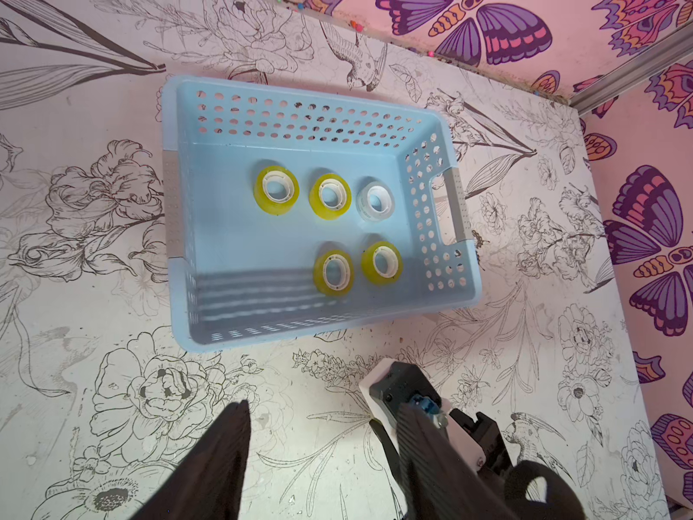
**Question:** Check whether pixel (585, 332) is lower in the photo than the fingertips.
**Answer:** no

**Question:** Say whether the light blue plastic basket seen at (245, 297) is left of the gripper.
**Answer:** yes

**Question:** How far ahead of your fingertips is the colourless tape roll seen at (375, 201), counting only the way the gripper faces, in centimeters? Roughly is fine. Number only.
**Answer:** 31

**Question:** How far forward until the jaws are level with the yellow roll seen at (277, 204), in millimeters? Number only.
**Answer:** 242

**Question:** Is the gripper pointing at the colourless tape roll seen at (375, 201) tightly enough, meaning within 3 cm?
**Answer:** no

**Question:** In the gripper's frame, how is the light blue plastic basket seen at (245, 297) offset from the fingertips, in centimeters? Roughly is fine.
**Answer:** left: 8, down: 8 and forward: 19

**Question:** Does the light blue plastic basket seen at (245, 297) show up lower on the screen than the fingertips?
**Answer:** no

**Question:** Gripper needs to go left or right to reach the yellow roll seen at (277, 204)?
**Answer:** left

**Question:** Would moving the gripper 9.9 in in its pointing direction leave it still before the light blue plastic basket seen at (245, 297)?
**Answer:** no

